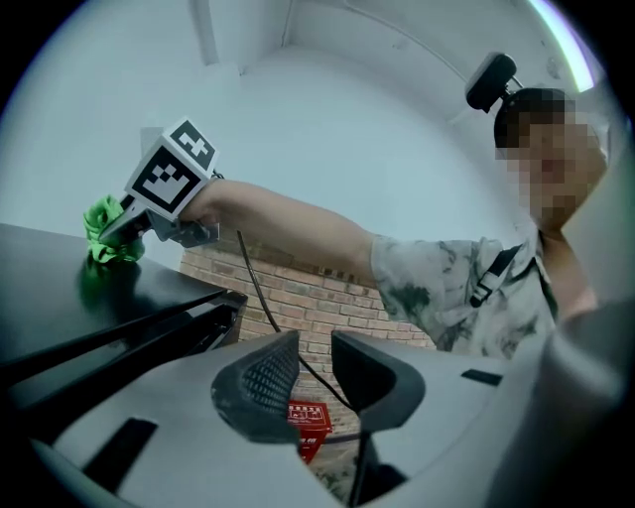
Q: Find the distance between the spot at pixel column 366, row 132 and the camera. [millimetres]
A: About 664 mm from the camera.
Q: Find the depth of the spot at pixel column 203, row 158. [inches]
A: About 4.6 in from the camera.
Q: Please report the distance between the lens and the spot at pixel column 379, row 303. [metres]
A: Roughly 0.803 m.
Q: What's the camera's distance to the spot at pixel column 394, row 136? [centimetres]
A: It's roughly 71.4 cm from the lens.
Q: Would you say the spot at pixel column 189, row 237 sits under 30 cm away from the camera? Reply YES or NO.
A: YES
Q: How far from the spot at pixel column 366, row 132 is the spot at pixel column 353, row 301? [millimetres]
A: My estimate is 931 mm.
